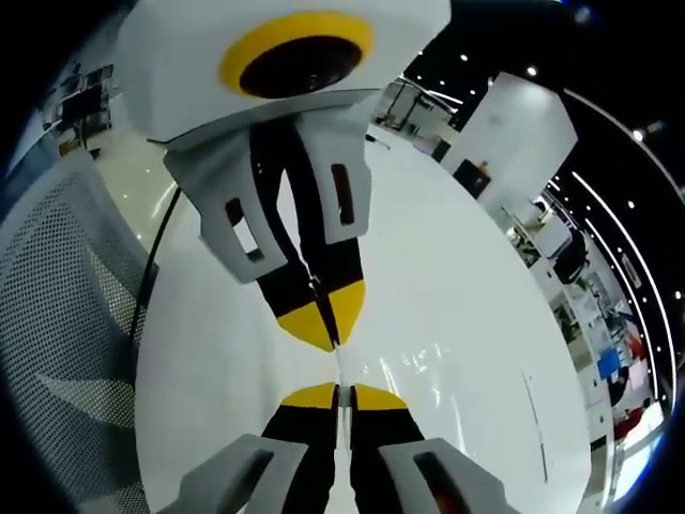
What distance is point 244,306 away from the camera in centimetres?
20.3

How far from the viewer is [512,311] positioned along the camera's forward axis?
442 mm

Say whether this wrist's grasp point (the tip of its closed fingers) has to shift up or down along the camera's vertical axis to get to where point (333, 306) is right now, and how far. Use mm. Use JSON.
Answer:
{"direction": "up", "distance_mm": 38}

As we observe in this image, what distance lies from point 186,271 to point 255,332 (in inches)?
3.97

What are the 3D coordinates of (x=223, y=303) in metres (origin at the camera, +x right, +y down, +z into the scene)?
(-0.118, 0.032, 0.195)

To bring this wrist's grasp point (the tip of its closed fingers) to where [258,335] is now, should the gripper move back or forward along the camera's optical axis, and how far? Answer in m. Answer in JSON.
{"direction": "forward", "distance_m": 0.064}

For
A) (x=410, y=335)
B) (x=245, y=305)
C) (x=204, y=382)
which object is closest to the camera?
(x=204, y=382)

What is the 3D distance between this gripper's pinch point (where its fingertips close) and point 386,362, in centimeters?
11.6

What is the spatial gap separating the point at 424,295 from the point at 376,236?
0.13 m

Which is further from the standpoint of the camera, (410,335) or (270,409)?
(410,335)

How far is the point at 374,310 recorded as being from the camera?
27.0 cm

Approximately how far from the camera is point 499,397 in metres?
0.25

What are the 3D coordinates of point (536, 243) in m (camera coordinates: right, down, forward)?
(1.939, -0.277, 1.640)

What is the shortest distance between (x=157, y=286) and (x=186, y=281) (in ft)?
0.11

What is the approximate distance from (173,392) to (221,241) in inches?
5.86

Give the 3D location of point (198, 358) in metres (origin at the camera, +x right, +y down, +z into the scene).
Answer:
(-0.125, 0.075, 0.153)

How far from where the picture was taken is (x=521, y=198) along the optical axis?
177.8cm

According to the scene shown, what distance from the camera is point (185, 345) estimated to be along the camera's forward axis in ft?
0.50

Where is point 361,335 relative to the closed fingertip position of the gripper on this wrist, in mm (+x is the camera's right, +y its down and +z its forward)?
(7, 15, 111)

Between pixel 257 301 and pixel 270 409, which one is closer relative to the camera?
pixel 270 409

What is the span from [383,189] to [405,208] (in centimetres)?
7.5

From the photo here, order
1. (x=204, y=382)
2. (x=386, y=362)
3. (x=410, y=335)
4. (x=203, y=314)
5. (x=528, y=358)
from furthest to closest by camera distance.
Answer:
(x=528, y=358)
(x=410, y=335)
(x=386, y=362)
(x=203, y=314)
(x=204, y=382)

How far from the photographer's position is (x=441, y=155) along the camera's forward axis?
2.52 meters

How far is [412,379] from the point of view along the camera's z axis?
22.6cm

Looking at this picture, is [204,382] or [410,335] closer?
[204,382]

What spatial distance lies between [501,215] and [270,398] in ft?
8.81

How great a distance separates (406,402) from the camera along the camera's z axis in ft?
0.67
